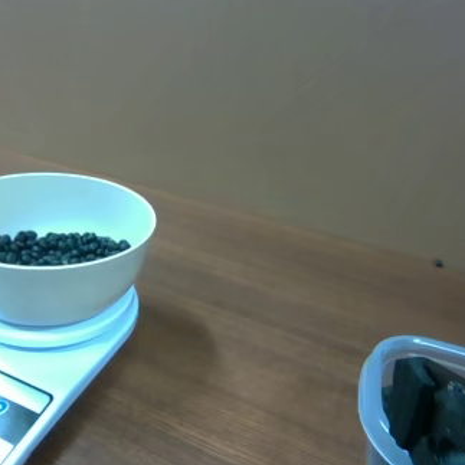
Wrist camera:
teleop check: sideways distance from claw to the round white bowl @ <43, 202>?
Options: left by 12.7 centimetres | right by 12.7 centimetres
left by 12.7 centimetres
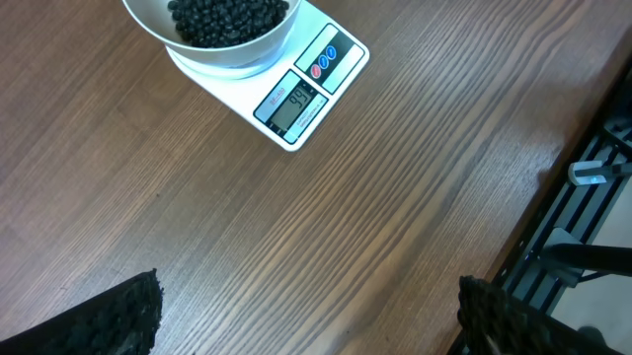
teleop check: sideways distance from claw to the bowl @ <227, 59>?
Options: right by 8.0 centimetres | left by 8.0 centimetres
left by 8.0 centimetres
